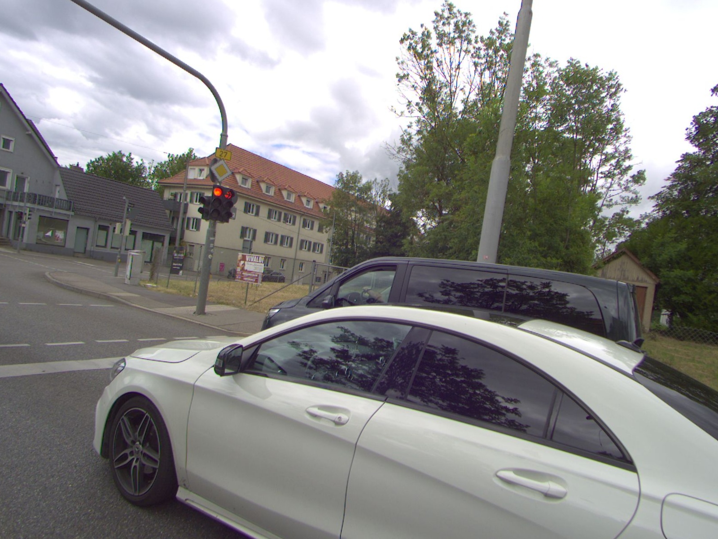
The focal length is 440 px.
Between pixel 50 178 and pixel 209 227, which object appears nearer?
pixel 50 178

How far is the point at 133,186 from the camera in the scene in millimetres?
45025

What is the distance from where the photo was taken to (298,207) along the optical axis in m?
60.3

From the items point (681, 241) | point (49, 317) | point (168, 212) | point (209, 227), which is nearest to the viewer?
point (49, 317)

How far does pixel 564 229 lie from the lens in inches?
430

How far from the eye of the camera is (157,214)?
45234 millimetres

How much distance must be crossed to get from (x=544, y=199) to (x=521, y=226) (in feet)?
4.10

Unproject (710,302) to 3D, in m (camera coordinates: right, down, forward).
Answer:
(15.55, 1.40, 18.86)

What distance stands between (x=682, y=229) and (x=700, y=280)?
2.60 meters

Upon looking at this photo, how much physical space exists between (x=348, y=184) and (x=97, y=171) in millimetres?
28672

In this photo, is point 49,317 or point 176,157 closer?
point 49,317

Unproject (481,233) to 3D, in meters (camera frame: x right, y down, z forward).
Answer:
(3.09, -0.87, 11.06)

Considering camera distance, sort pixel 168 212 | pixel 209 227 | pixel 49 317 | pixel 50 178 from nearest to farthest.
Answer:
pixel 49 317 → pixel 50 178 → pixel 209 227 → pixel 168 212

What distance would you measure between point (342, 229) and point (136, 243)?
19.3m

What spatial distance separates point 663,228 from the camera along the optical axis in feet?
69.9

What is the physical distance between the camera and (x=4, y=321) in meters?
7.92

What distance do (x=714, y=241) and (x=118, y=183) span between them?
153 feet

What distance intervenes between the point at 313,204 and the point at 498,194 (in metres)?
55.6

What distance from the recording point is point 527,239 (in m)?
10.6

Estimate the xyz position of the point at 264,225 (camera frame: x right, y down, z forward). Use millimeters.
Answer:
(-11612, -5244, 55486)

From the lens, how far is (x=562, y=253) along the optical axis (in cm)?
1152

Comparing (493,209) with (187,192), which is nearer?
(493,209)

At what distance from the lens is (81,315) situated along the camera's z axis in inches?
371
